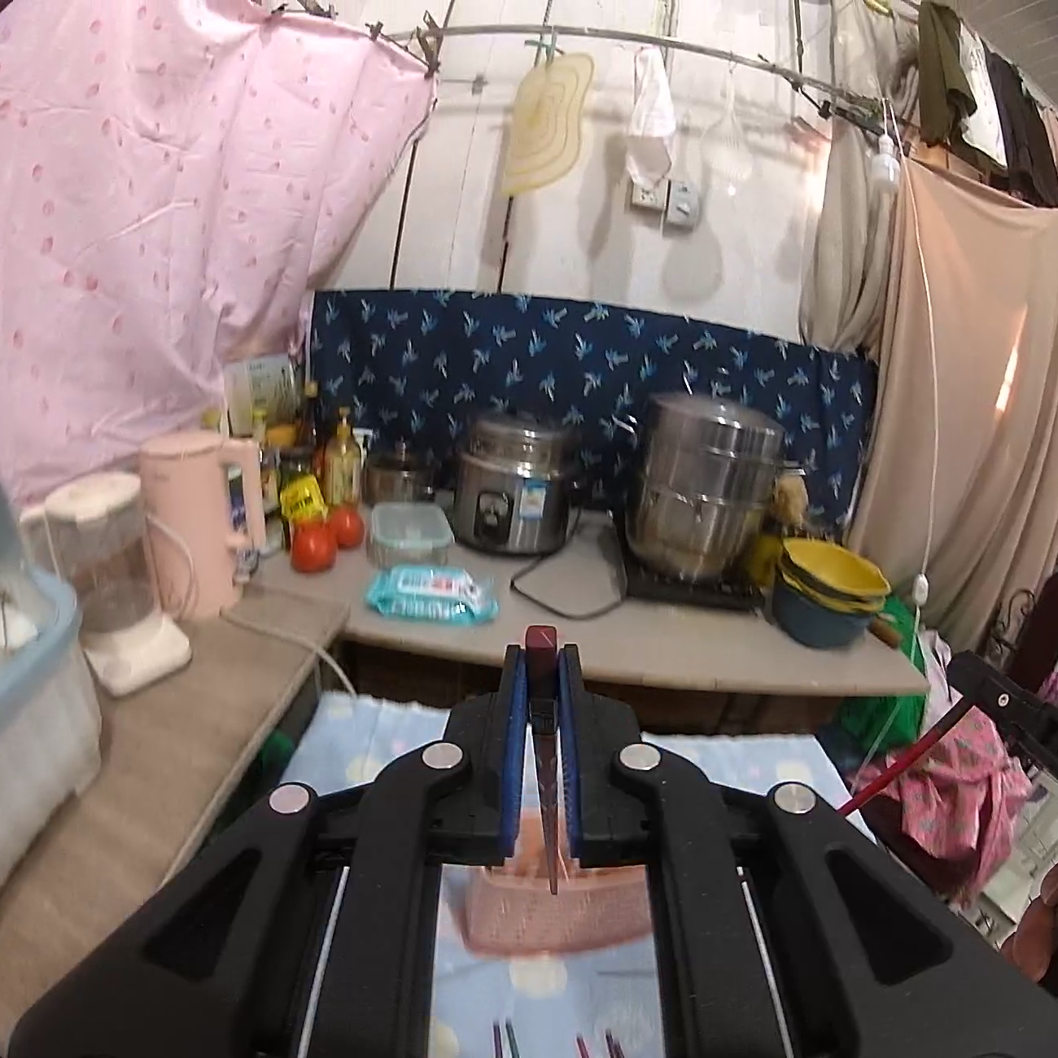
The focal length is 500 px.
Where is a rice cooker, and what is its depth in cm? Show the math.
Position in the image: (513, 505)
Opposite edges: (508, 555), (518, 420)
Apparent size = sqrt((518 - 508)^2 + (555 - 420)^2) = 135 px
Physical size ≈ 26.2 cm
Distance from the camera = focal length * physical size / apparent size = 500 * 26.2 / 135 = 97.0 cm
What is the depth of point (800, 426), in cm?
111.4
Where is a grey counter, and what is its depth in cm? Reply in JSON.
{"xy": [622, 636], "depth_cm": 80.0}
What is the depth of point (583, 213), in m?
1.090
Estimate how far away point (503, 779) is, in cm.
7.4
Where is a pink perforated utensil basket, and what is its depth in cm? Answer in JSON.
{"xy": [541, 916], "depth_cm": 28.5}
